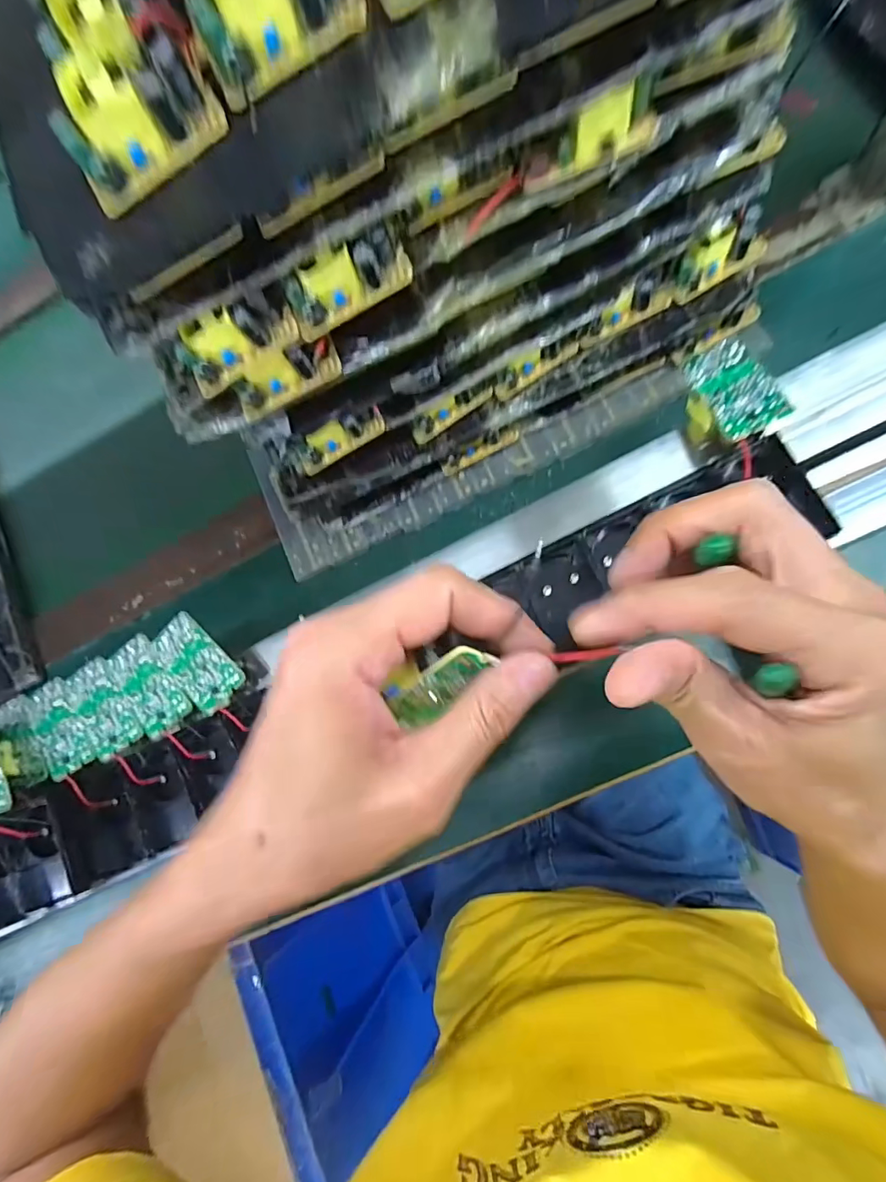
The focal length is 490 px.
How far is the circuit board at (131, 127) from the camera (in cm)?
19.5
